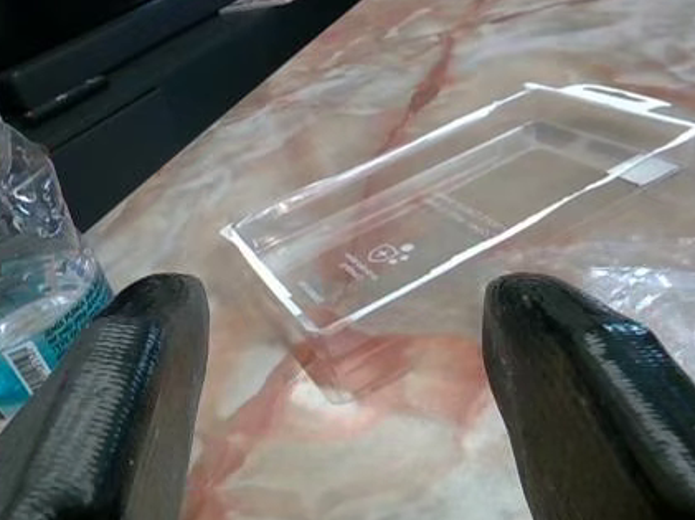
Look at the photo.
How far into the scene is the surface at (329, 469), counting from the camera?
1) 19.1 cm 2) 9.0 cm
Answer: 1
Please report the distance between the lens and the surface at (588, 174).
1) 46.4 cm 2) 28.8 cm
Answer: 2
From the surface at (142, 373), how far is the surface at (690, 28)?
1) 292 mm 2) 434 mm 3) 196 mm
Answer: 2
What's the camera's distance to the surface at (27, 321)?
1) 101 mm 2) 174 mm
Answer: 2
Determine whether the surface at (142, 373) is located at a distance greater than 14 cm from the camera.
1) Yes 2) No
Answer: 2
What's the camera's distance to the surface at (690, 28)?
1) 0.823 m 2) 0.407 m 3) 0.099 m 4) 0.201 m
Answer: 2
